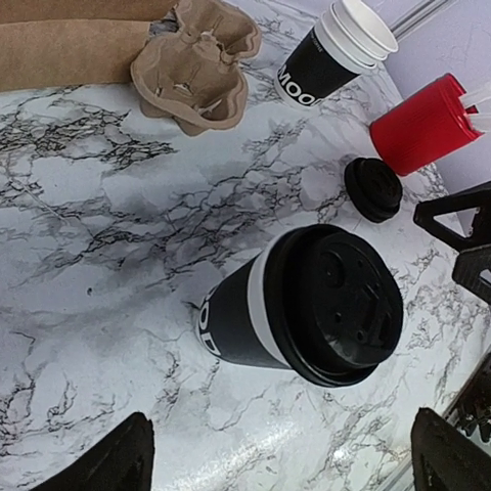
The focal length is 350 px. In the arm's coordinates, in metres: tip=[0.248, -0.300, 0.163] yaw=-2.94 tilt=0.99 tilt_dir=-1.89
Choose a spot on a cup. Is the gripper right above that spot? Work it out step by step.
Cup: at (314, 307)
Going straight down, the gripper lands at: (144, 400)
Offset right in the image ≈ 0.038 m
Offset up in the image ≈ 0.048 m
Image right, in the arm's axes = (cos(yaw), sin(yaw)) = (cos(-2.94), sin(-2.94)) = (-0.980, -0.200)
Image up, in the arm's axes = (-sin(yaw), cos(yaw)) = (0.200, -0.980)
Move = offset right × image right + offset up × image up = 0.038 × (-0.980, -0.200) + 0.048 × (0.200, -0.980) = (-0.028, -0.055) m
Goal = tip + move = (0.248, -0.300) + (-0.028, -0.055) = (0.220, -0.355) m
Length of the move = √((-0.028)² + (-0.055)²) = 0.062 m
Lined up (within 0.02 m)? 0.062 ≥ 0.02, so no
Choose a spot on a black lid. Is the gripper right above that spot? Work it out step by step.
Black lid: at (372, 184)
Going straight down, the gripper lands at: (144, 400)
Offset right in the image ≈ 0.238 m
Offset up in the image ≈ 0.242 m
Image right, in the arm's axes = (cos(yaw), sin(yaw)) = (cos(-2.94), sin(-2.94)) = (-0.980, -0.200)
Image up, in the arm's axes = (-sin(yaw), cos(yaw)) = (0.200, -0.980)
Move = offset right × image right + offset up × image up = 0.238 × (-0.980, -0.200) + 0.242 × (0.200, -0.980) = (-0.185, -0.285) m
Goal = tip + move = (0.248, -0.300) + (-0.185, -0.285) = (0.063, -0.585) m
Length of the move = √((-0.185)² + (-0.285)²) = 0.340 m
Lined up (within 0.02 m)? 0.340 ≥ 0.02, so no
